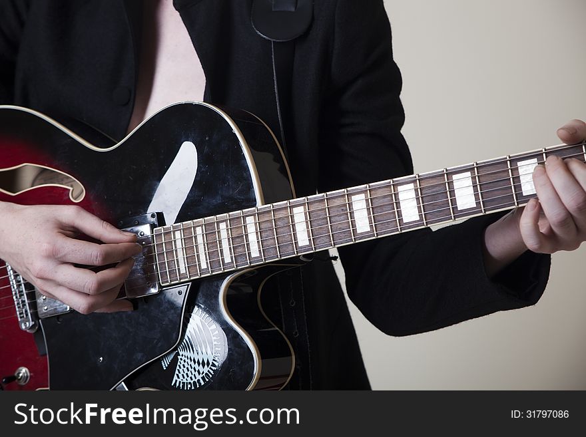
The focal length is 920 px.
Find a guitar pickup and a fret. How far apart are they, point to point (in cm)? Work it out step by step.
Guitar pickup: pixel (144, 259), depth: about 85.3 cm
Fret: pixel (168, 254), depth: about 84.2 cm
Offset across the image: about 2.4 cm
Depth offset = 85.3 - 84.2 = 1.1 cm
Total distance = sqrt(offset across the image^2 + depth offset^2) = sqrt(2.4^2 + 1.1^2) = 2.6 cm
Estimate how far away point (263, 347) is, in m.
0.82
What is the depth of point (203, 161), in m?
0.84
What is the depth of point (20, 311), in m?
0.91
